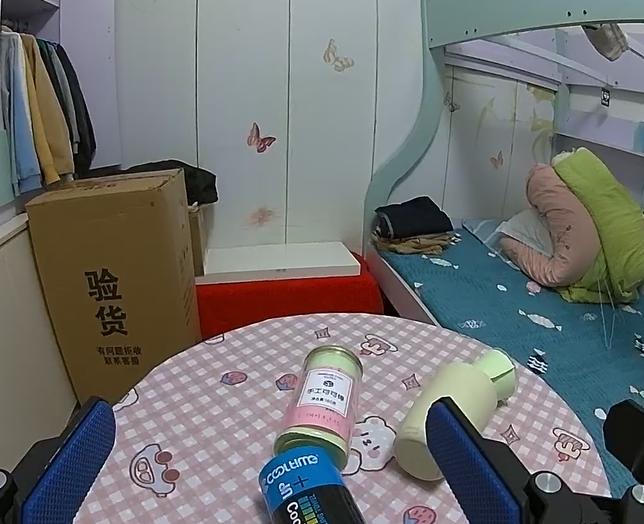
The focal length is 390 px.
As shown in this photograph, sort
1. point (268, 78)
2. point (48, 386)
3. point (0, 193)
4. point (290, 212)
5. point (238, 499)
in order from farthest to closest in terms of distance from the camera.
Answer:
point (290, 212)
point (268, 78)
point (48, 386)
point (0, 193)
point (238, 499)

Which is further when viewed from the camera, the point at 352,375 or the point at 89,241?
the point at 89,241

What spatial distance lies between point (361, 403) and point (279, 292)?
1.117m

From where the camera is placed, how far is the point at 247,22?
4.873 feet

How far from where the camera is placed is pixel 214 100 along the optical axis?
159.0 centimetres

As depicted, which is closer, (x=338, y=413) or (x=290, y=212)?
(x=338, y=413)

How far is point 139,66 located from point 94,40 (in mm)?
254

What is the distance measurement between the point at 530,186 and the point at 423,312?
0.889 meters

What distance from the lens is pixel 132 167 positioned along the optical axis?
1.601 meters

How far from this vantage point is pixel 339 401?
349 mm

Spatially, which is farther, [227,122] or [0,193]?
[227,122]

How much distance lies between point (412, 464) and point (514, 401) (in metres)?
0.201

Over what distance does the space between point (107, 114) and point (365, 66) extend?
1184 millimetres

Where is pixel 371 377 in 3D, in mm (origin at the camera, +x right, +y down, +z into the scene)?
(66, 147, 486)

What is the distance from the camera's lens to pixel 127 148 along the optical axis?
5.148 feet

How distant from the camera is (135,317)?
1099 mm

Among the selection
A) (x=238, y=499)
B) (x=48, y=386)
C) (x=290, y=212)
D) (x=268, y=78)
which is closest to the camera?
(x=238, y=499)

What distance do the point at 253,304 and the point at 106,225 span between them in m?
0.704

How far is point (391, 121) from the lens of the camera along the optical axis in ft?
5.869

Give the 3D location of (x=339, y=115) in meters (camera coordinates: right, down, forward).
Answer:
(0.098, -0.683, 1.735)

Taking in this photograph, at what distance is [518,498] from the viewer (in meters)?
0.065

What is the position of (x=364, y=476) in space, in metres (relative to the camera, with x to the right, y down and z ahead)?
(0.047, 0.206, 0.338)

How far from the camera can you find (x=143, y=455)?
0.336m
